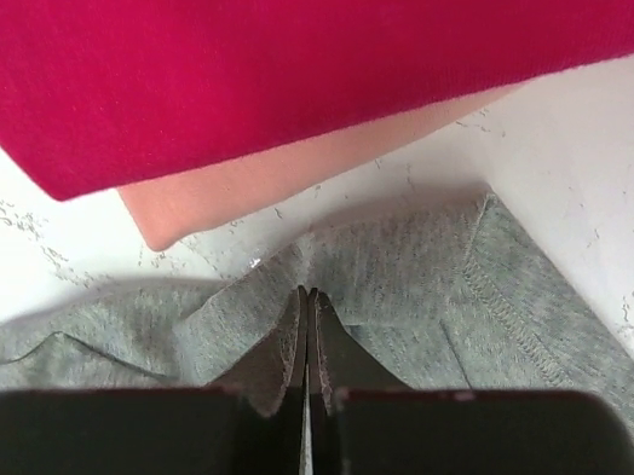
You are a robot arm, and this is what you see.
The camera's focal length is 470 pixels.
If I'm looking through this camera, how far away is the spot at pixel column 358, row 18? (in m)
Approx. 0.078 m

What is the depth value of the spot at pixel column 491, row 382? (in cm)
Approx. 16.9 cm

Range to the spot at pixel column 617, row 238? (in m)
Approx. 0.152 m

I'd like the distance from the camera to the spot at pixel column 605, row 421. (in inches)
Approx. 1.3 in

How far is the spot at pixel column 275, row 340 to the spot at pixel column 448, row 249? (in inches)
Approx. 2.9 in

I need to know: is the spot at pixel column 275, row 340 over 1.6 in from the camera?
Yes

